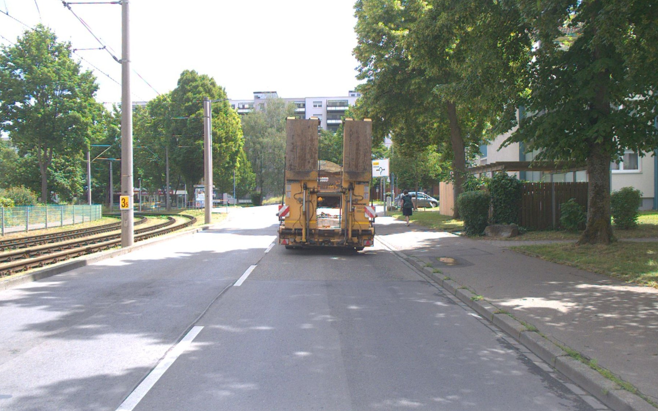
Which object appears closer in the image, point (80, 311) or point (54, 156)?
point (80, 311)

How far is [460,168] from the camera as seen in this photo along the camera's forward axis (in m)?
29.1

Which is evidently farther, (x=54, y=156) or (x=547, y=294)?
(x=54, y=156)

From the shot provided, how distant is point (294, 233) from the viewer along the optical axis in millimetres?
15138

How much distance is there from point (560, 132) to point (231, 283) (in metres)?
8.60

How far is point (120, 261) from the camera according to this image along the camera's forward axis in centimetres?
1380

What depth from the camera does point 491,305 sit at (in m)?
8.02

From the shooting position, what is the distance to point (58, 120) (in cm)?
4699

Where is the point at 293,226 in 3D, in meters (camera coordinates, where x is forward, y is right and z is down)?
(15.05, -0.90, 0.51)

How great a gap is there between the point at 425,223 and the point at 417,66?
15.4m

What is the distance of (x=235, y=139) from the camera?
2520 inches

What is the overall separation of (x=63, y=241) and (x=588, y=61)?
759 inches

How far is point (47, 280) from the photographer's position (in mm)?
10705

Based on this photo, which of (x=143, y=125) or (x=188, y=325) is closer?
(x=188, y=325)

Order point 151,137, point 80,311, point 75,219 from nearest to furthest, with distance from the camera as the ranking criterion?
point 80,311 < point 75,219 < point 151,137

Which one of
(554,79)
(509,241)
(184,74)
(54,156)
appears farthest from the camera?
(184,74)

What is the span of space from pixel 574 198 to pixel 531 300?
39.0 ft

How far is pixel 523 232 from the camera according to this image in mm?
19169

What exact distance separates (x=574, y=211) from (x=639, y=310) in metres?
12.1

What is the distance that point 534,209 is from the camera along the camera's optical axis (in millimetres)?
19831

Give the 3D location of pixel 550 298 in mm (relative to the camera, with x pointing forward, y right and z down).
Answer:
(8340, 3150, 1267)

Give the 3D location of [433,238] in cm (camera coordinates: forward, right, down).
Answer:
(2025, 361, 110)

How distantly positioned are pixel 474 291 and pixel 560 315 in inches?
75.7
